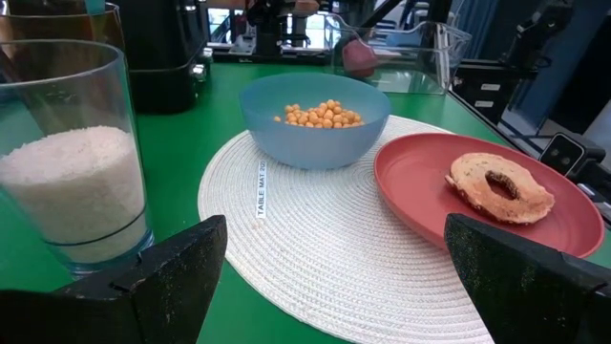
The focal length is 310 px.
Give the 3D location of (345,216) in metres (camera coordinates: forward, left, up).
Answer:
(0.293, -0.035, -0.039)

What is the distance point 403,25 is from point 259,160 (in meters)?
0.526

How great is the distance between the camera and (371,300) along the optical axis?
0.222 m

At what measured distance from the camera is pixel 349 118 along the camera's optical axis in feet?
1.295

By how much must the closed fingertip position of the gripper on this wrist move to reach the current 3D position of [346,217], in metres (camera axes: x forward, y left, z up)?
(0.182, -0.025, -0.021)

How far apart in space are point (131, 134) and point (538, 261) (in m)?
0.207

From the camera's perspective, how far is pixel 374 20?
66.5 cm

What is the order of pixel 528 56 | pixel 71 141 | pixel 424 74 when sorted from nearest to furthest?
pixel 71 141 → pixel 424 74 → pixel 528 56

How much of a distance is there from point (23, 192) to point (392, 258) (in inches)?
9.76

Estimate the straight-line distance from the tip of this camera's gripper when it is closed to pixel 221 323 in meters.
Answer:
0.141

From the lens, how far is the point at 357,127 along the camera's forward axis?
29.7cm

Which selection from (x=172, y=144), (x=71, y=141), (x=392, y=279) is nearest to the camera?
(x=71, y=141)

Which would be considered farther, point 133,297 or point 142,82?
point 142,82

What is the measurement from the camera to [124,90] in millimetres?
176

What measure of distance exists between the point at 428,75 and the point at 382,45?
10.7 cm

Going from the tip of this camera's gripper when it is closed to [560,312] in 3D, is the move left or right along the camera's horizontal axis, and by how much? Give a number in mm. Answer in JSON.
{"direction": "right", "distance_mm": 42}

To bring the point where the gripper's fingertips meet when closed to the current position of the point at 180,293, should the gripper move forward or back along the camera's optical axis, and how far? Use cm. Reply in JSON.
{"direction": "back", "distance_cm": 3.3}

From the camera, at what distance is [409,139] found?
0.363m

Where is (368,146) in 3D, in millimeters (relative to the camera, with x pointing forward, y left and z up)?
(336, -65, 31)

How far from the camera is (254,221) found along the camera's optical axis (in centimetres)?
28.1

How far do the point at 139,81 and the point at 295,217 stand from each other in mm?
304

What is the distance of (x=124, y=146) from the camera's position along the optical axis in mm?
184

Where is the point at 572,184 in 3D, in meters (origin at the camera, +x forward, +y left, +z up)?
(0.303, -0.262, -0.010)

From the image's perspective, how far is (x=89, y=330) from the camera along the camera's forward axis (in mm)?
49

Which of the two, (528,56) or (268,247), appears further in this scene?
(528,56)

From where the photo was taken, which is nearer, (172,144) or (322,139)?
(322,139)
